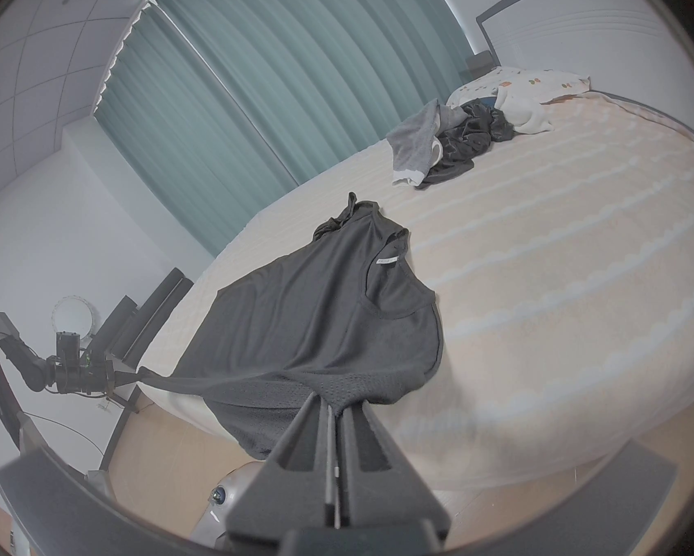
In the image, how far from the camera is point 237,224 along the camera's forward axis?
2.11m

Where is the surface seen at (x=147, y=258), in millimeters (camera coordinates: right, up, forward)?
(-2224, 224, 1774)

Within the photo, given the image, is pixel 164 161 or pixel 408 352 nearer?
pixel 408 352

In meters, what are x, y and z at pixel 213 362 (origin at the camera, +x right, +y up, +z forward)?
(-0.263, -0.170, 0.355)

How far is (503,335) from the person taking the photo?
159mm

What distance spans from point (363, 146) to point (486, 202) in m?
1.49

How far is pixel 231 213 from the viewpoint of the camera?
2.02 metres

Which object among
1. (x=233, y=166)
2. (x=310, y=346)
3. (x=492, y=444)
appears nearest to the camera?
(x=492, y=444)

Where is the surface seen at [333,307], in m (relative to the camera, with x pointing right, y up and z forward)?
(-0.018, -0.040, 0.285)

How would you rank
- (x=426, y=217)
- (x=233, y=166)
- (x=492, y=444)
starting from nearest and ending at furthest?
(x=492, y=444) < (x=426, y=217) < (x=233, y=166)

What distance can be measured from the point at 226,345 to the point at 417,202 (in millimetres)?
475

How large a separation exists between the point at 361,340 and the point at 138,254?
274.6 centimetres

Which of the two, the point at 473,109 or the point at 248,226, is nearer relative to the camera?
the point at 473,109

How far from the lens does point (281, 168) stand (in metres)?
1.65

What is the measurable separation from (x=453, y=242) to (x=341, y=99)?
5.183ft

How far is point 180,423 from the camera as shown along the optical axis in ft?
3.01

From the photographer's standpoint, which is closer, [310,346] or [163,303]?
[310,346]

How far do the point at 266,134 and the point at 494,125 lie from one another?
1661 mm

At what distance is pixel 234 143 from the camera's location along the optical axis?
149.5 centimetres

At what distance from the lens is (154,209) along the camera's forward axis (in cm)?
184.9

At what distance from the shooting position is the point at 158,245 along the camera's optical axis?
1.88m

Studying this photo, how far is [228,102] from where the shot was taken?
1.25 metres

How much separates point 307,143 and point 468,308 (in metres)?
1.75
